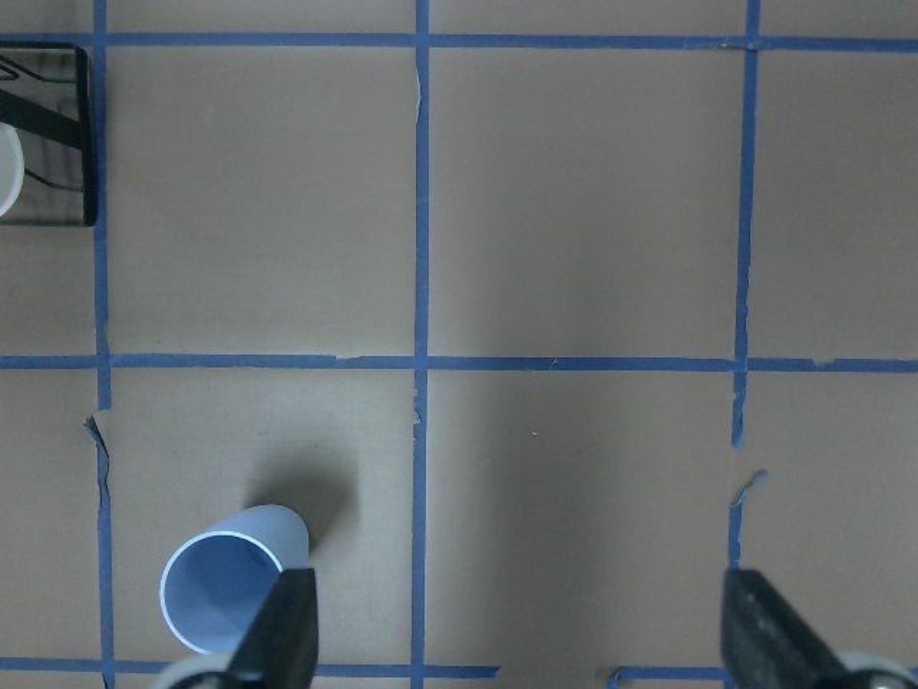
The approach depth from the fingertips to the cup near 218,580 is about 29.0 cm.
To grasp the cup near 218,580, the jaws have to slide left.
